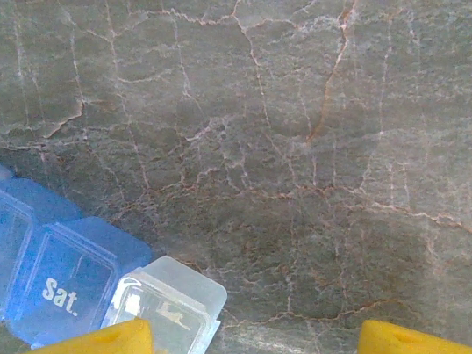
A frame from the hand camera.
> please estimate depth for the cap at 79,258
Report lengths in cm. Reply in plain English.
It's about 9.6 cm away.
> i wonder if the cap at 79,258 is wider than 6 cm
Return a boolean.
false
